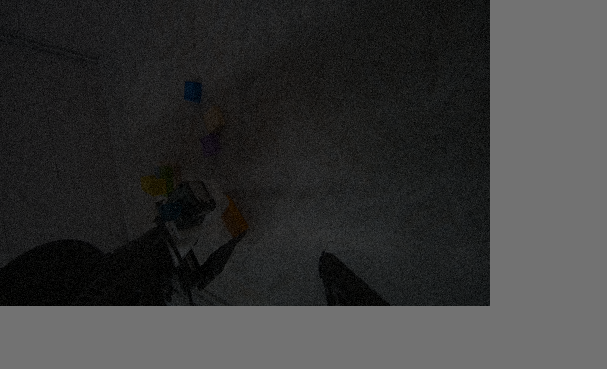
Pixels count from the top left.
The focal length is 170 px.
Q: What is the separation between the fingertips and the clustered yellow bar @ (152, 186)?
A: Close to 29.4 cm.
